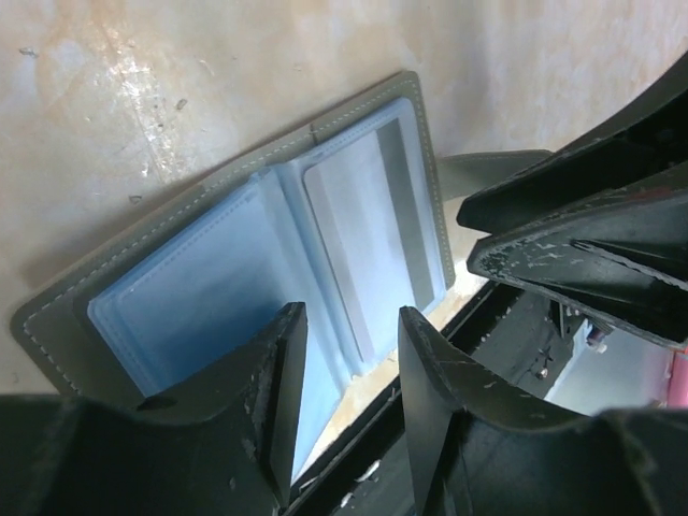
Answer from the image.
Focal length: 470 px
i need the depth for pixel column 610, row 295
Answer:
16.8 cm
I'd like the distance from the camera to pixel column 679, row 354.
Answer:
70.9 cm
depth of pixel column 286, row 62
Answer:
14.6 cm
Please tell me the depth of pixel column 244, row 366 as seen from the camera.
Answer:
9.3 cm
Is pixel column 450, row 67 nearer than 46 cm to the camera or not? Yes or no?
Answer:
yes
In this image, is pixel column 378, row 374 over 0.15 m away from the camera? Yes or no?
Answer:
yes
